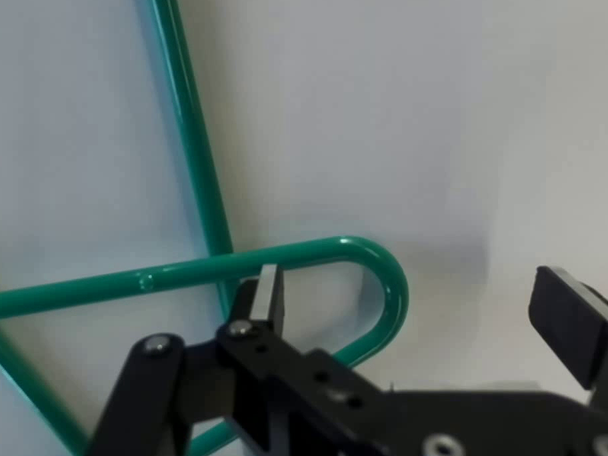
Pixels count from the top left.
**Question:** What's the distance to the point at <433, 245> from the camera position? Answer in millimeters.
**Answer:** roughly 169 millimeters

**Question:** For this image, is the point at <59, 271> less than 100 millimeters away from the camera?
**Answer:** no

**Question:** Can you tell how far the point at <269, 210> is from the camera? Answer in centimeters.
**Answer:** roughly 16.6 centimeters

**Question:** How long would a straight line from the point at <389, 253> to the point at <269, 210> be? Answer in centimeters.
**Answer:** roughly 4.7 centimeters

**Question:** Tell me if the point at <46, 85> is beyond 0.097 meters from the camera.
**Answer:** yes

